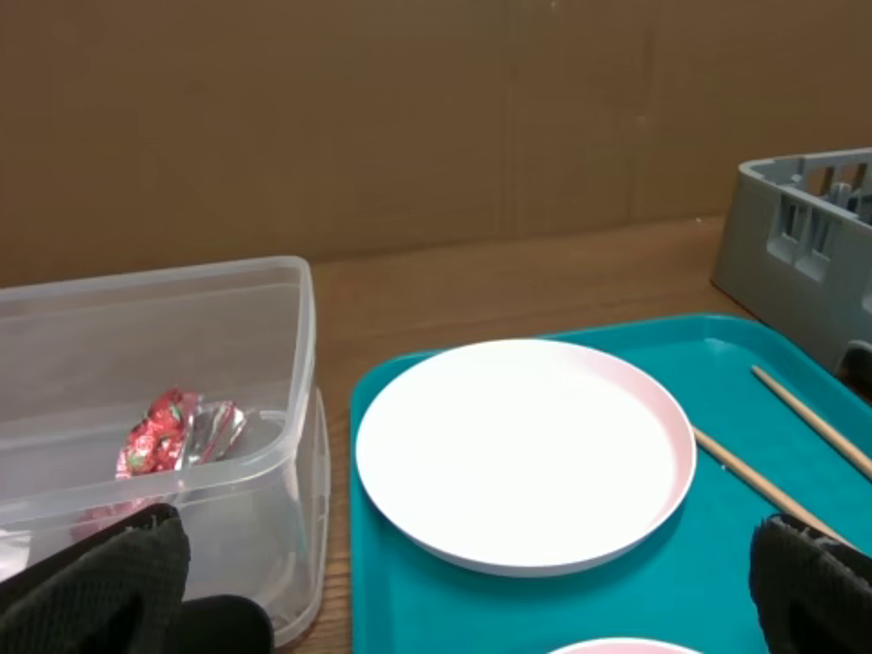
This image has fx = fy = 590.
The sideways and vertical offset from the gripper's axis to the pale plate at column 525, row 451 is 3.1 cm to the right and 14.1 cm down.
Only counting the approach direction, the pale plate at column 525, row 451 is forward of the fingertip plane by 20.5 cm.
